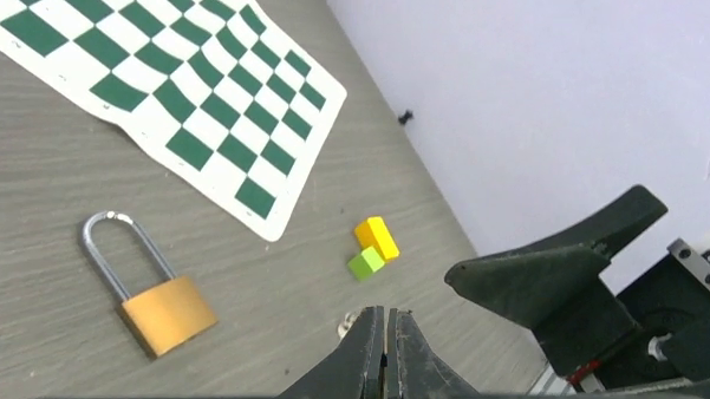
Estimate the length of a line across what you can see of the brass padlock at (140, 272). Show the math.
Actual span ≈ 11.8 cm
Edges: (101, 212), (185, 340)
Span in the image = sqrt((185 - 101)^2 + (340 - 212)^2) = 153 px
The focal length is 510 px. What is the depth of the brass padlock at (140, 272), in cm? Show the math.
Distance = focal length * actual span / span in the image = 510 * 11.8 / 153 = 39.3 cm
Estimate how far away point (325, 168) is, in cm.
60.8
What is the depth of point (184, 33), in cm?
54.0
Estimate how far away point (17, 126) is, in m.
0.367
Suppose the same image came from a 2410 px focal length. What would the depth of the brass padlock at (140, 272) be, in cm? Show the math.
Distance = focal length * actual span / span in the image = 2410 * 11.8 / 153 = 185.9 cm
